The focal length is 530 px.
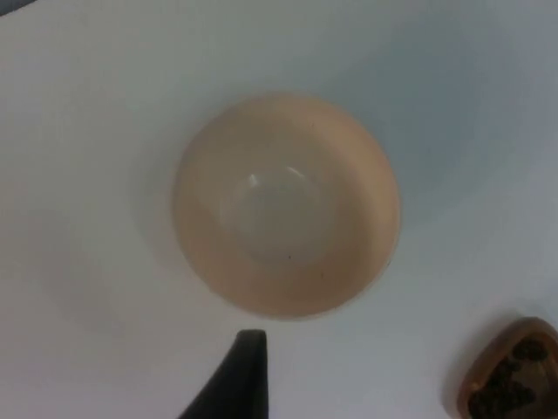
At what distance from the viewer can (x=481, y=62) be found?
44.6cm

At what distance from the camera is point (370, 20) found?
44.2cm

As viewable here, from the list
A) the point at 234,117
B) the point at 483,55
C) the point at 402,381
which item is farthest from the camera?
the point at 483,55

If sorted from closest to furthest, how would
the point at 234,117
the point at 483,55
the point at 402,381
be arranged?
the point at 234,117 < the point at 402,381 < the point at 483,55

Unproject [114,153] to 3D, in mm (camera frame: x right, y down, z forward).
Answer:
(-124, -48, 396)

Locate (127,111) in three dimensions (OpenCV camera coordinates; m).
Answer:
(-0.116, -0.081, 0.403)

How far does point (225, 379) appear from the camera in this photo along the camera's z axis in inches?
3.69

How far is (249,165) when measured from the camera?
38.7 centimetres

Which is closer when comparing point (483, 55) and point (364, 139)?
point (364, 139)

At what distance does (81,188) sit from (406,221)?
0.242 m

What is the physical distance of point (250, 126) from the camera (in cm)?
35.1

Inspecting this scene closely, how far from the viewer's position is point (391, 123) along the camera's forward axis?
0.426m

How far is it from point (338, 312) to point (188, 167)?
0.152 meters

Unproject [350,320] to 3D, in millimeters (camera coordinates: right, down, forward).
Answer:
(49, 74, 391)

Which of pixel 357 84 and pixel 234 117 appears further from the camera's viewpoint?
pixel 357 84

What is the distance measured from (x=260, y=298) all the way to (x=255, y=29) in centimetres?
21.7

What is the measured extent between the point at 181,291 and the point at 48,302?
0.090m

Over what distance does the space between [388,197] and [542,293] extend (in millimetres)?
154

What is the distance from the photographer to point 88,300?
37.3cm

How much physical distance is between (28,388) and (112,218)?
12.5 cm

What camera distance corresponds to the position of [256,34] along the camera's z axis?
0.428m

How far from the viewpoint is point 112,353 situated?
0.368m
